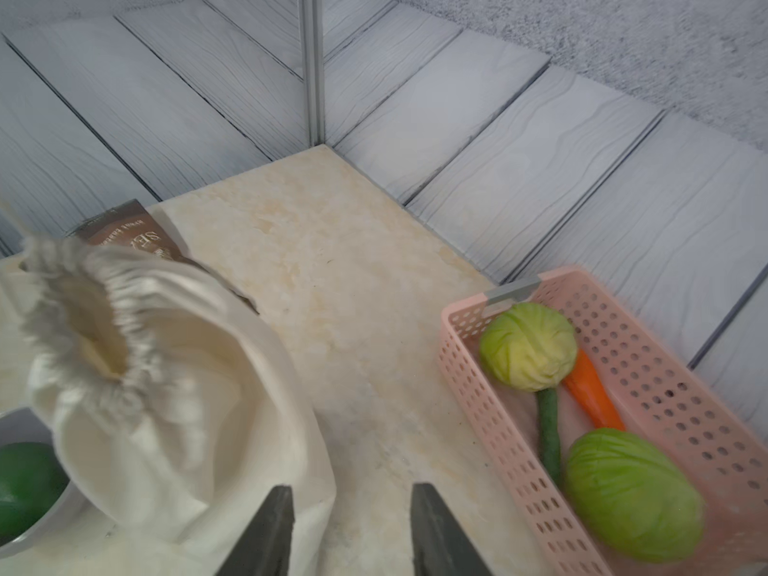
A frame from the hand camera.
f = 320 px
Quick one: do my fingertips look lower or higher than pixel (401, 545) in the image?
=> higher
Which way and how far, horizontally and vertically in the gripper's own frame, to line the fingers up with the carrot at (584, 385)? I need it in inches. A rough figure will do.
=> 10 in to the right, then 6 in down
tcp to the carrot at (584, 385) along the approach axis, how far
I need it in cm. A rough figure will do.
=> 22 cm
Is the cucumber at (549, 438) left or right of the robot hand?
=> right
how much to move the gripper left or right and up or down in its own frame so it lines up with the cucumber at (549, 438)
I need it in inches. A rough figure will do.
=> 8 in to the right, then 7 in down
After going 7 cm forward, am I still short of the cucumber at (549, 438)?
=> yes
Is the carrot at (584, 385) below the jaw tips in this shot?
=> no
